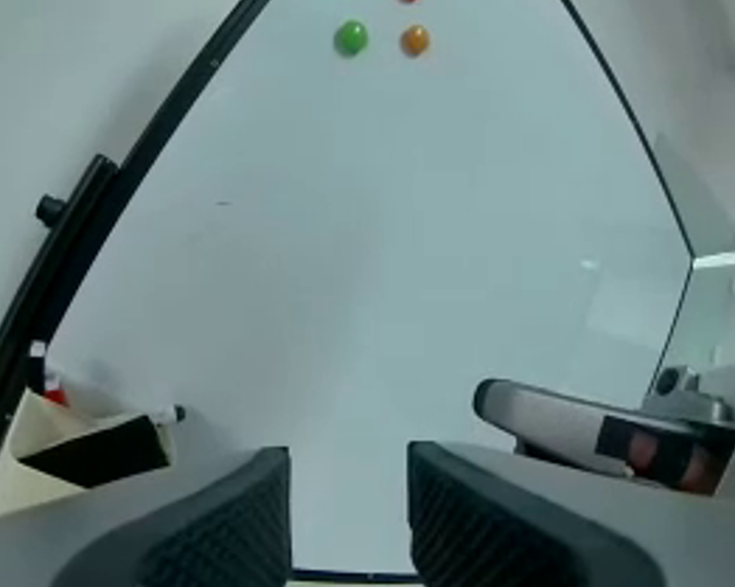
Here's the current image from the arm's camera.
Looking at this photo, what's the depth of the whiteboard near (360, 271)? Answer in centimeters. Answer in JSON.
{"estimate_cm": 42.3}

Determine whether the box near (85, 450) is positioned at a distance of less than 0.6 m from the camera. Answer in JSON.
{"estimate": true}

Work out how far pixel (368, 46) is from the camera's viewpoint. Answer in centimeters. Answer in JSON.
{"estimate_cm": 37.4}

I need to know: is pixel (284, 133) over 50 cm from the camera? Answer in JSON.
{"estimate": false}

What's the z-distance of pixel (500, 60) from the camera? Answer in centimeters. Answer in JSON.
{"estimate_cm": 47.4}

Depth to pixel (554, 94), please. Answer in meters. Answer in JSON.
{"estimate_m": 0.543}

